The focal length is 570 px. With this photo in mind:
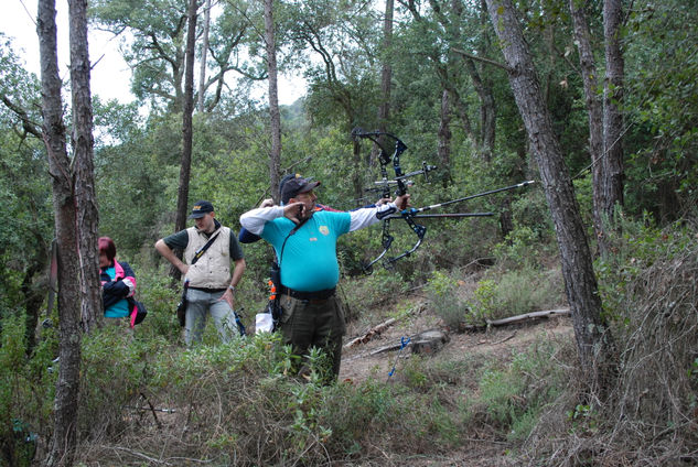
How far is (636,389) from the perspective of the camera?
12.5ft

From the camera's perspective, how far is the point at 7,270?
30.7ft

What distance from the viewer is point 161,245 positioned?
21.6ft

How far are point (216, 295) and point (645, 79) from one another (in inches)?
186

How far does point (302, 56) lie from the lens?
767 inches

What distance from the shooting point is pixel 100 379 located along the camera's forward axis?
4.24 meters

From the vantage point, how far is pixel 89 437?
414 centimetres

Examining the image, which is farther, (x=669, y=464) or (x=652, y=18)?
(x=652, y=18)

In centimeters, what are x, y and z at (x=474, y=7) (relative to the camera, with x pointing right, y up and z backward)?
(347, 626, -1581)

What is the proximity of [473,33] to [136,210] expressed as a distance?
1569 centimetres

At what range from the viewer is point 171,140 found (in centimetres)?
2630

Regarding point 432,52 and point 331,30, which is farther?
point 331,30

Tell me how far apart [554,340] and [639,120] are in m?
2.14

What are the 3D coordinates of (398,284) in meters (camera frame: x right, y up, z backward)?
(0.98, -1.01, -11.26)

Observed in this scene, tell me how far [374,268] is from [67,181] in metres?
8.42

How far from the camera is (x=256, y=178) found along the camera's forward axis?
1452 centimetres

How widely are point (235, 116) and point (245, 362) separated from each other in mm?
27611

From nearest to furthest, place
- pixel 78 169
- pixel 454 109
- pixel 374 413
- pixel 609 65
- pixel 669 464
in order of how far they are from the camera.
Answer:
1. pixel 669 464
2. pixel 374 413
3. pixel 78 169
4. pixel 609 65
5. pixel 454 109

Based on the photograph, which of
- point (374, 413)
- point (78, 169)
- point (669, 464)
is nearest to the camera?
point (669, 464)

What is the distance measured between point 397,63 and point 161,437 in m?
14.3

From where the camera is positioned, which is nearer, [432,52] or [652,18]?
[652,18]

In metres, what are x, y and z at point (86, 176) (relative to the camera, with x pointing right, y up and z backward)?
(-2.68, 0.58, -5.85)

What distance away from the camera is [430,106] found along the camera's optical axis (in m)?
23.5
